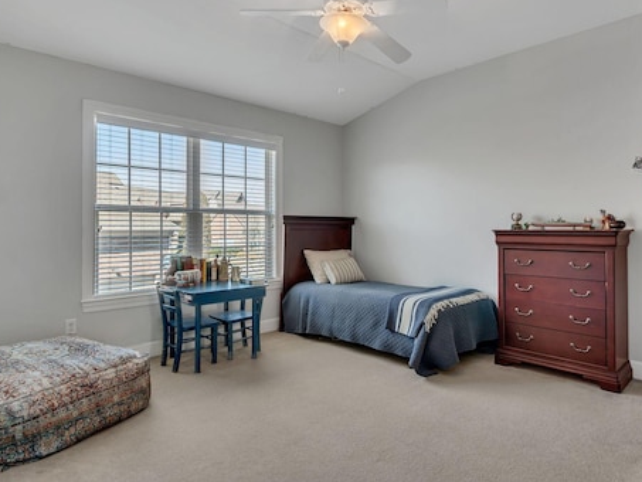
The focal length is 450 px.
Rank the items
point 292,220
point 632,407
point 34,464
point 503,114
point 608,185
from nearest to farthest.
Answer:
1. point 34,464
2. point 632,407
3. point 608,185
4. point 503,114
5. point 292,220

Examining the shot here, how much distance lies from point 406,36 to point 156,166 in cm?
243

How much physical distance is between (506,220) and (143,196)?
3.24m

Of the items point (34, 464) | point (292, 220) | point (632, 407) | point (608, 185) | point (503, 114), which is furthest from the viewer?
point (292, 220)

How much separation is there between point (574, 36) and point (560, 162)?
103cm

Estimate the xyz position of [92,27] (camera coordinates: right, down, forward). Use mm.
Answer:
(-1589, -1494, 3146)

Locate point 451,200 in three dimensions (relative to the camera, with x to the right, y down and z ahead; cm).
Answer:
(132, -41, 446)

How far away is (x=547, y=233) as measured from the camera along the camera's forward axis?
3345 millimetres

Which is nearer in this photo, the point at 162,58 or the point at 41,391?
the point at 41,391

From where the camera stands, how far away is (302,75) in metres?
4.22

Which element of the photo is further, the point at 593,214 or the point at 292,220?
the point at 292,220

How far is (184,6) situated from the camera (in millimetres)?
3062

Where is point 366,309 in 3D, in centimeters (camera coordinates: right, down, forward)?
(41, 61, 405)

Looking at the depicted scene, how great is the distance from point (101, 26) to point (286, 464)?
306 centimetres

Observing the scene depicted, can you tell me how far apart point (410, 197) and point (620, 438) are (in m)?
2.96

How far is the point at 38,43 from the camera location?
324 cm

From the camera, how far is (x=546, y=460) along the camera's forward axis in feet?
7.24

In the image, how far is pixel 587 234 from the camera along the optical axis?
313 cm

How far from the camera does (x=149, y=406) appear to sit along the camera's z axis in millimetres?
2946

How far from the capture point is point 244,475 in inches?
84.5

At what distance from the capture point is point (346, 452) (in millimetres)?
2335

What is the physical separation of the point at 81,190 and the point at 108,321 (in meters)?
1.07
